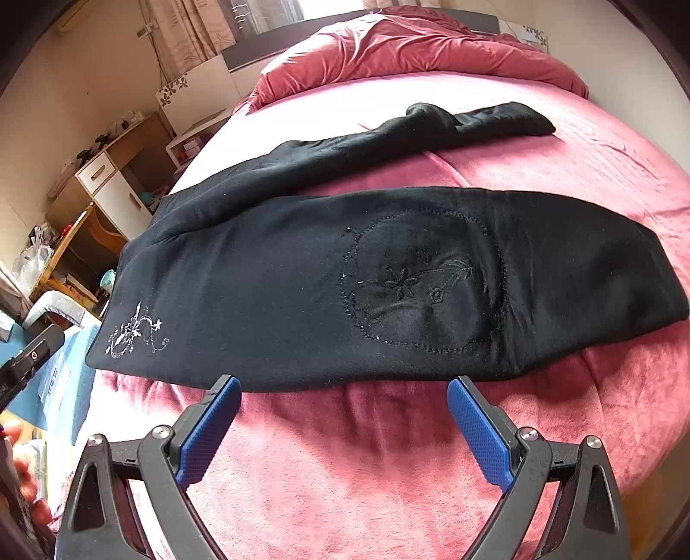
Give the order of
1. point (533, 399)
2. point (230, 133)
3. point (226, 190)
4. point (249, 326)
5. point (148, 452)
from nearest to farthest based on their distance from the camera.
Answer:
point (148, 452) → point (533, 399) → point (249, 326) → point (226, 190) → point (230, 133)

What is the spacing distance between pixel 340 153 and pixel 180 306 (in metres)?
0.26

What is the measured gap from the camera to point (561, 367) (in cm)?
14.2

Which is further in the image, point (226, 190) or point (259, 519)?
point (226, 190)

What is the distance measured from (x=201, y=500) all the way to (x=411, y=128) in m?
0.45

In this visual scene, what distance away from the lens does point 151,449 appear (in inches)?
2.20

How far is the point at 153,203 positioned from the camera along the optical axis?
145.6 cm

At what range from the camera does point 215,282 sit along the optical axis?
10.16 inches

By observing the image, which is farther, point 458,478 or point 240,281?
point 240,281

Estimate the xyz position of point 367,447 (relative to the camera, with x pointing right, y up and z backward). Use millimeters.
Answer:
(16, -93, -150)

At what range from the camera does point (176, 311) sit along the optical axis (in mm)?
257

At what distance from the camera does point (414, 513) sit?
117mm

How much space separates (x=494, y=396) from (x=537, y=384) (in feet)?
0.12

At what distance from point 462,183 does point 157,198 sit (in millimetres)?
2044

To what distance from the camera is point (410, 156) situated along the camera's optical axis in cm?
31.0

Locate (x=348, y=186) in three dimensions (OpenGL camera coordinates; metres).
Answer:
(0.008, 0.140, -0.304)

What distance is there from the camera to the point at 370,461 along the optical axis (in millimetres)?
145
